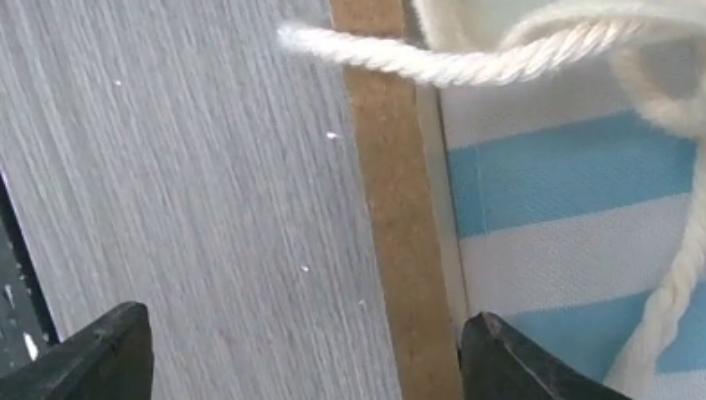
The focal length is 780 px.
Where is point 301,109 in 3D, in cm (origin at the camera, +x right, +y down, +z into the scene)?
(-1.8, -3.1, 26.5)

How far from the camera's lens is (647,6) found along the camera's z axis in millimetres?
115

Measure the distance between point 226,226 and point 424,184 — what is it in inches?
5.99

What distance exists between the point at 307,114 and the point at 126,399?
154 millimetres

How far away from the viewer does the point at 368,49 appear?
13.3 cm

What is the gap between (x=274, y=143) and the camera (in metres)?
0.27

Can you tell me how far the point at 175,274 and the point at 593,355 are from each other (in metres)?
0.17

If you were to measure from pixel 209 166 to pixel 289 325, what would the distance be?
0.214 ft

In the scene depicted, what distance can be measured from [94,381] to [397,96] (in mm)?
69

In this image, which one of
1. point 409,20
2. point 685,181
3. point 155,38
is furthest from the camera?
point 155,38

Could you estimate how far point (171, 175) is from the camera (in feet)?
0.91

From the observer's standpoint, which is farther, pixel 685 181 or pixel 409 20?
pixel 685 181

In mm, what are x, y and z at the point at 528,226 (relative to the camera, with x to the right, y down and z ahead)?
(37, 6, 168)

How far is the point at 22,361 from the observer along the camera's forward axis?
309 millimetres

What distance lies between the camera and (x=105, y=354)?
11.3cm

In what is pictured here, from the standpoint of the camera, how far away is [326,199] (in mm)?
272

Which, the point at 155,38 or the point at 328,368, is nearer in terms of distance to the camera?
the point at 155,38

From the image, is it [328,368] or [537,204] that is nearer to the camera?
[537,204]

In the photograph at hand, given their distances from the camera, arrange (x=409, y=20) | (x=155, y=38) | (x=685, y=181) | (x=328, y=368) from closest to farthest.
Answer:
(x=409, y=20)
(x=685, y=181)
(x=155, y=38)
(x=328, y=368)

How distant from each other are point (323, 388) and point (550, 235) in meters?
0.15

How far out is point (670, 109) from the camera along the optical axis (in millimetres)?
146

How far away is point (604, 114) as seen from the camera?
15.9 centimetres

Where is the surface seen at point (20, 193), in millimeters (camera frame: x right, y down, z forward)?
(-126, -2, 290)
